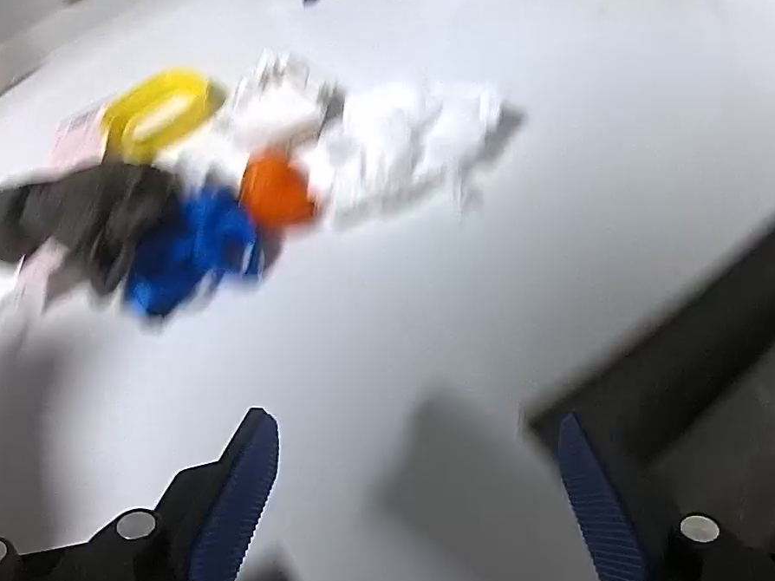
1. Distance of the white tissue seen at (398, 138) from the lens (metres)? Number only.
0.235
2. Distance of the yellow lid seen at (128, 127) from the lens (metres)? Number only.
0.310
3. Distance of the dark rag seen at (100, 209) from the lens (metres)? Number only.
0.220
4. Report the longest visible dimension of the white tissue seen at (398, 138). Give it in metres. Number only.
0.096
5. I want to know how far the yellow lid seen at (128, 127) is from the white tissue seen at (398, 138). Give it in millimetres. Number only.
206
